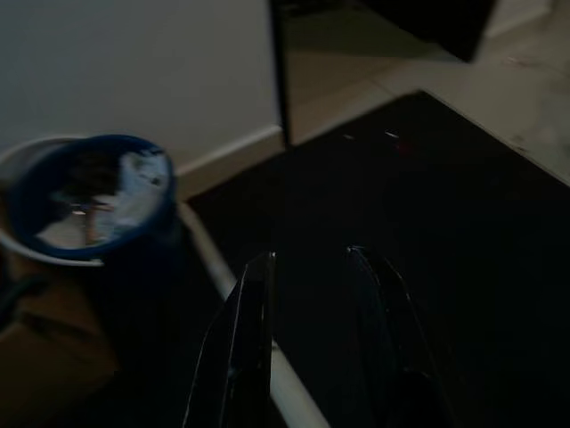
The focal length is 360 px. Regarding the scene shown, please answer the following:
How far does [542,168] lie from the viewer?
1037mm

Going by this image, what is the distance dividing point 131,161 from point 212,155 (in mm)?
292

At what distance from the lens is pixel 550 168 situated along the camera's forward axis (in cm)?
103.8

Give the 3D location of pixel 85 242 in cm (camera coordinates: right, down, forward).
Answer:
(-39.6, 6.6, 72.2)

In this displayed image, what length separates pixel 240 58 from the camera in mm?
871

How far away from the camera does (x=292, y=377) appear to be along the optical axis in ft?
2.452

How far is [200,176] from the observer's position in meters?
1.032

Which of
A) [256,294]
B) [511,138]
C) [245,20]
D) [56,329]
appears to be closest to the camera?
[256,294]

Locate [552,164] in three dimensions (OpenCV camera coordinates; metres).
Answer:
(0.774, -0.130, 1.047)

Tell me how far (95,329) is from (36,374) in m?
0.121

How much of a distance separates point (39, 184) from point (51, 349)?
331mm

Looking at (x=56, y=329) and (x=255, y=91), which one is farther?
(x=255, y=91)

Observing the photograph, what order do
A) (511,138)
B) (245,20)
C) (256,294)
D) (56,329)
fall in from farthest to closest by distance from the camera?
(511,138) → (245,20) → (56,329) → (256,294)

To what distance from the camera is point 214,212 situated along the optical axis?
101.3 cm

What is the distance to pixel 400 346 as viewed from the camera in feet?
0.222

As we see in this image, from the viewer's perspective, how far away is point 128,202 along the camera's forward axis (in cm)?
70.0

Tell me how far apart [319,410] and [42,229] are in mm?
648

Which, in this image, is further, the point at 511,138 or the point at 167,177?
the point at 511,138

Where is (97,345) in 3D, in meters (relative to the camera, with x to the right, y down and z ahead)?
(-0.383, 0.278, 0.741)

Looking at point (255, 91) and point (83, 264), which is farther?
point (255, 91)

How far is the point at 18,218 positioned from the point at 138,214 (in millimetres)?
218

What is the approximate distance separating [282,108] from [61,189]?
59.1 centimetres

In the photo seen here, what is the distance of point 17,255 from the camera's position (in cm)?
60.5
